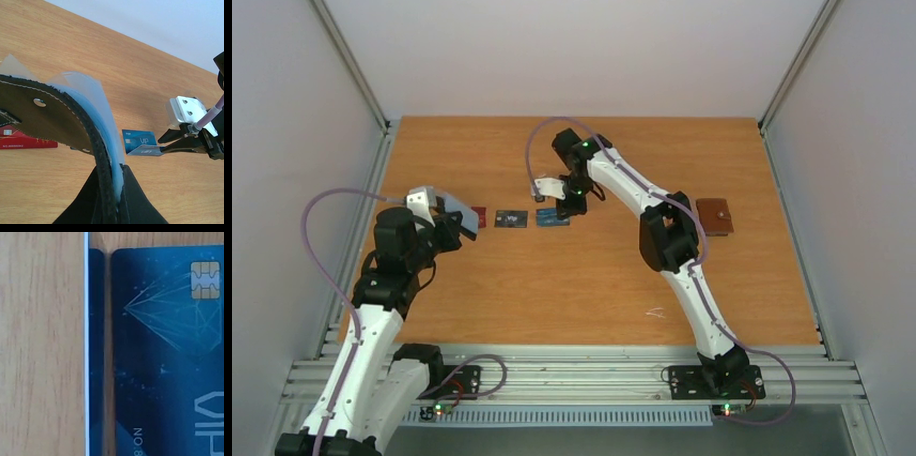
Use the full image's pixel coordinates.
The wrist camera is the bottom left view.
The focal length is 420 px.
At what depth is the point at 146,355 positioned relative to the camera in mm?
126

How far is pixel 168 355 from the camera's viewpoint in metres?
0.126

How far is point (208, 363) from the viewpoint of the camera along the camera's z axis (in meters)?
0.125

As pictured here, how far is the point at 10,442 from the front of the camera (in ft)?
0.435

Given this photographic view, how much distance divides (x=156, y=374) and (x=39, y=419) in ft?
0.127

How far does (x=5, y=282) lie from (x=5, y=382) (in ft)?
0.100

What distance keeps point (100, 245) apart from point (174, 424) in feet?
0.190

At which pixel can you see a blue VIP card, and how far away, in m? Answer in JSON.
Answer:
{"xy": [210, 384], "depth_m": 0.125}

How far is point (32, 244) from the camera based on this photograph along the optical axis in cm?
12.7

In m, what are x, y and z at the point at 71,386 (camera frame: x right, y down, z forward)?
(-0.012, 0.013, 0.130)

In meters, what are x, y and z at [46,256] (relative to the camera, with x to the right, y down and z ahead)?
(-0.020, -0.026, 0.127)

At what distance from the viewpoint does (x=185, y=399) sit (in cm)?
12.6

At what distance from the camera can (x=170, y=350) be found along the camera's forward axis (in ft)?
0.412

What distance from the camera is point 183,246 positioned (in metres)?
0.123

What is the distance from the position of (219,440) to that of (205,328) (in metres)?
0.034
